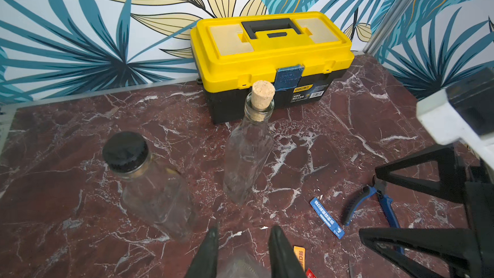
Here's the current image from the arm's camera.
Query: How wide is the cork stopper, for grasping purposes?
[a] 9.9 centimetres [b] 4.5 centimetres [c] 2.1 centimetres [d] 21.8 centimetres
Result: c
Query: How far is the bottle @ 249,143 from me, looking through this camera?
[a] 22.9 centimetres [b] 13.3 centimetres
Result: a
Query: Estimate, in the real 3D scene, the distance from the bottle @ 249,143 to the blue strip @ 321,211.
[a] 27.6 centimetres [b] 18.1 centimetres [c] 11.9 centimetres
Result: a
